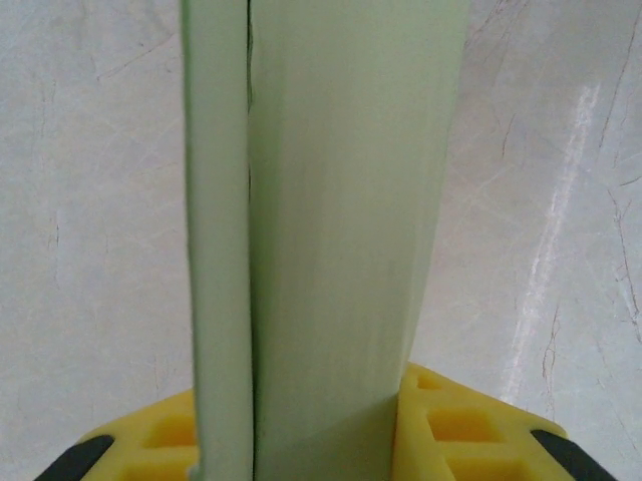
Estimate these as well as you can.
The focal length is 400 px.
(1) Find which of the box at (x=331, y=200) and pixel (x=162, y=365) lies farther from the camera.
Solution: Pixel (x=162, y=365)
(2) Find which of pixel (x=522, y=217) and pixel (x=358, y=92) lies farther from the camera.
Solution: Pixel (x=522, y=217)
(3) Find which of pixel (x=86, y=174) and pixel (x=542, y=61) lies farther from the camera.
Solution: Pixel (x=86, y=174)
(4) Find which of pixel (x=321, y=367) and pixel (x=126, y=403) lies farther from the camera.
Solution: Pixel (x=126, y=403)
(5) Estimate the real-world distance between pixel (x=86, y=174) and pixel (x=522, y=217).
Solution: 20.5 cm
